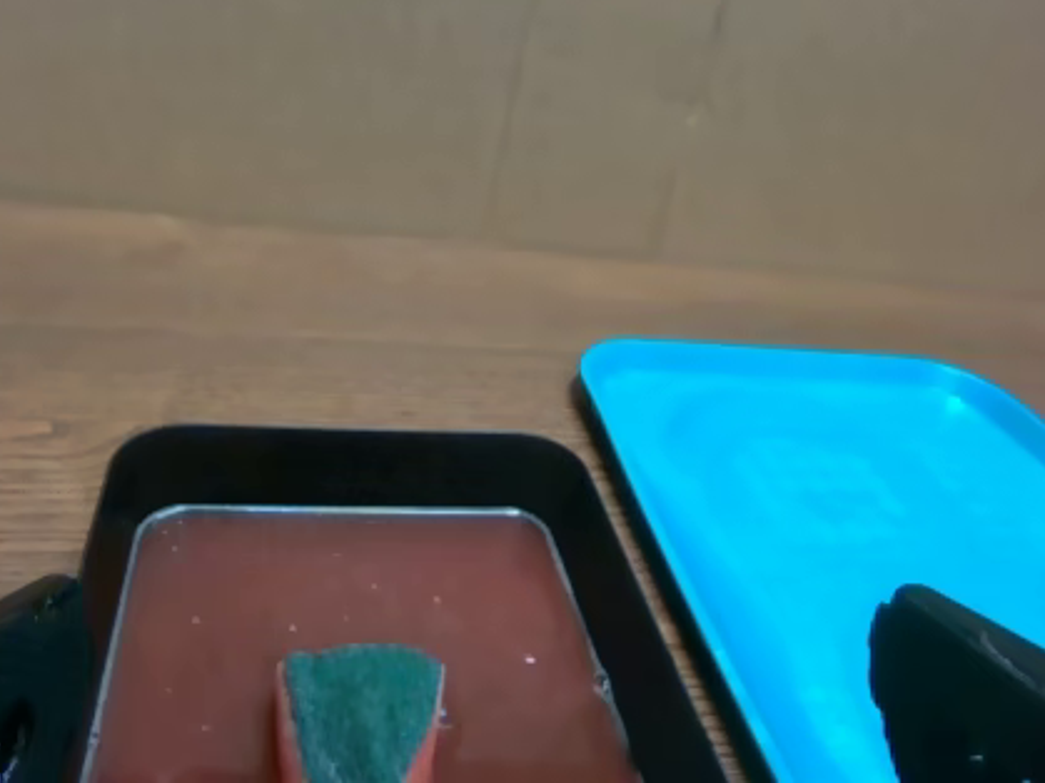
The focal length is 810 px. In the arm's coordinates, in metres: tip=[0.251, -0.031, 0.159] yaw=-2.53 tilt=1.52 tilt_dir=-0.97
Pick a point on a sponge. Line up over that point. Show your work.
Sponge: at (357, 691)
Going straight down, the gripper lands: below the picture
Gap right in the picture: about -0.011 m
Gap up in the picture: about 0.096 m
Picture right, in the arm's axes = (cos(yaw), sin(yaw)) = (cos(-2.53), sin(-2.53)) = (-0.819, -0.574)
Picture up, in the arm's axes = (-sin(yaw), cos(yaw)) = (0.574, -0.819)
Move = gap right * picture right + gap up * picture up = -0.011 * (-0.819, -0.574) + 0.096 * (0.574, -0.819) = (0.064, -0.072) m
Goal = tip + move = (0.251, -0.031) + (0.064, -0.072) = (0.315, -0.103) m
Length of the move = sqrt(0.064^2 + (-0.072)^2) = 0.096 m
Already lined up (within 0.02 m)? 0.096 >= 0.02, so no
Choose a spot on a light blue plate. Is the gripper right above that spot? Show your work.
Light blue plate: at (844, 475)
Going straight down, the gripper lands: below the picture
Gap right in the picture: about 0.232 m
Gap up in the picture: about 0.284 m
Picture right, in the arm's axes = (cos(yaw), sin(yaw)) = (cos(-2.53), sin(-2.53)) = (-0.819, -0.574)
Picture up, in the arm's axes = (-sin(yaw), cos(yaw)) = (0.574, -0.819)
Move = gap right * picture right + gap up * picture up = 0.232 * (-0.819, -0.574) + 0.284 * (0.574, -0.819) = (-0.027, -0.366) m
Goal = tip + move = (0.251, -0.031) + (-0.027, -0.366) = (0.224, -0.397) m
Length of the move = sqrt((-0.027)^2 + (-0.366)^2) = 0.367 m
Lined up (within 0.02 m)? 0.367 >= 0.02, so no
